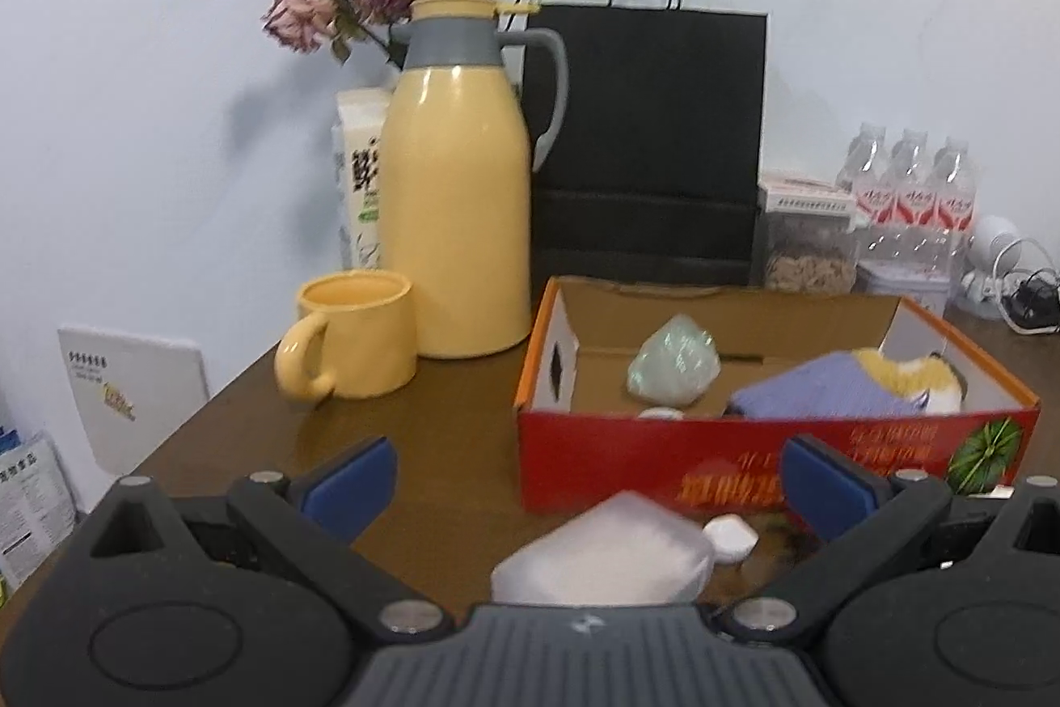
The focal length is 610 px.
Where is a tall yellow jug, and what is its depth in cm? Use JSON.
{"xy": [456, 168], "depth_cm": 48.0}
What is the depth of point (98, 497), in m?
1.002
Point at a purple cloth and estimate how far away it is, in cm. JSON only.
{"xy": [825, 387], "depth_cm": 39.6}
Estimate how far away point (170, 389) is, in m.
0.874
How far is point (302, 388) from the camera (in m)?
0.397
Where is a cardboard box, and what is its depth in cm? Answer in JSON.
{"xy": [586, 446], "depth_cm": 31.0}
